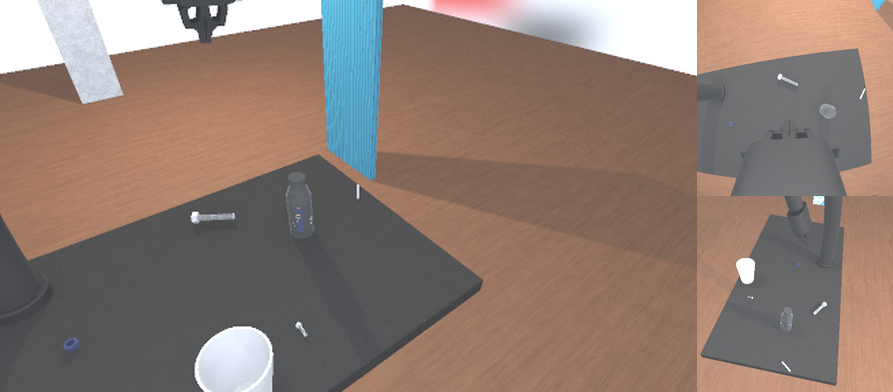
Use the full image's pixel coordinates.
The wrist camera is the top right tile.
Q: remaining TCP advance to the bolt?
A: about 14.1 inches
Q: How should I move, left or right, to get my gripper in line with the bolt?
A: left
Q: how much do we shift the wrist sideways to center the fingers on the bottle
A: right by 4.2 inches
Q: I want to know how far the bottle is from the camera.
A: about 15.8 inches
